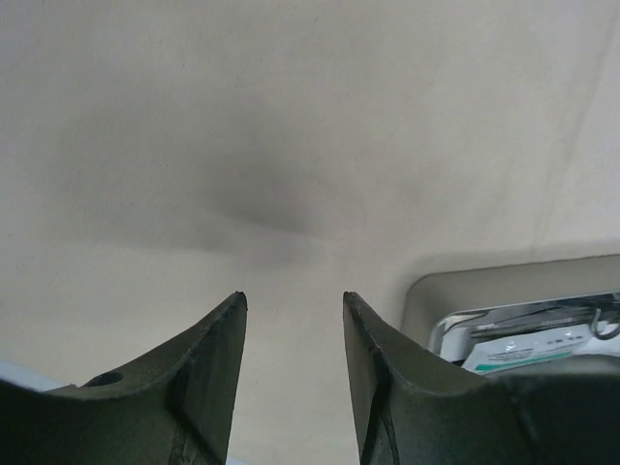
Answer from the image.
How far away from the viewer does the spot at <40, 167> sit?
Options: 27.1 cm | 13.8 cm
13.8 cm
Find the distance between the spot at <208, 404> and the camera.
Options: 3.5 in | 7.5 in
3.5 in
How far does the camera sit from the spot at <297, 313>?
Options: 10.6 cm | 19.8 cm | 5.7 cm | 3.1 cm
19.8 cm
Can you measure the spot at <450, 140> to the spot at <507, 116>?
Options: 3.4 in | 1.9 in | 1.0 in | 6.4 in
1.0 in
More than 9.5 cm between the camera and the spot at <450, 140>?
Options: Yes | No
Yes
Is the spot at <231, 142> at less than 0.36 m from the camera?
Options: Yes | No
Yes
